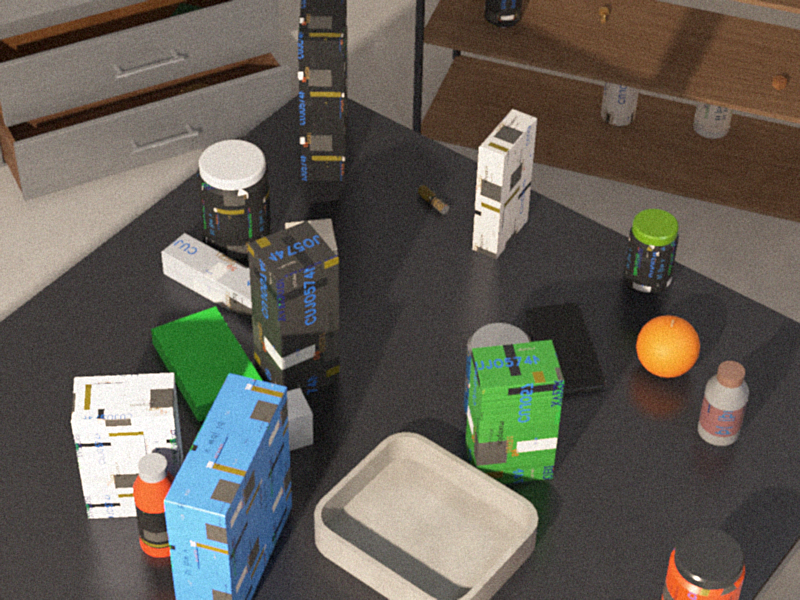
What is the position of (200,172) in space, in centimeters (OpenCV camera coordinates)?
(-24.5, -15.7, 215.3)

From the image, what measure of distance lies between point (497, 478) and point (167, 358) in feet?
1.379

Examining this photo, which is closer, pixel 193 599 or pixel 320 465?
pixel 193 599

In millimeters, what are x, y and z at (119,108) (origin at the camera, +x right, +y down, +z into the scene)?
(-548, -374, 3421)

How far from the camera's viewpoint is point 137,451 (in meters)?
1.859

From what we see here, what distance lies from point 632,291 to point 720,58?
1125mm

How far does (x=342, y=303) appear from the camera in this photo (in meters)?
2.176

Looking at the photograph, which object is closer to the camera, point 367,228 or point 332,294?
point 332,294

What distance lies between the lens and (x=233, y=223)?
2172 millimetres

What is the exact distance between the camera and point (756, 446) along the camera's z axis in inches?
79.63

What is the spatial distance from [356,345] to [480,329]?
0.643ft

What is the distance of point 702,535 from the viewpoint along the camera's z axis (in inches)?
70.78

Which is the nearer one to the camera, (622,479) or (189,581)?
(189,581)

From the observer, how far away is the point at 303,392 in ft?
6.757

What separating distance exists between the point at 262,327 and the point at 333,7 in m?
0.461

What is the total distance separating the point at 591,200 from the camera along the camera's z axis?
3.268m

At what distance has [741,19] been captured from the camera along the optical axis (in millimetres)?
3283
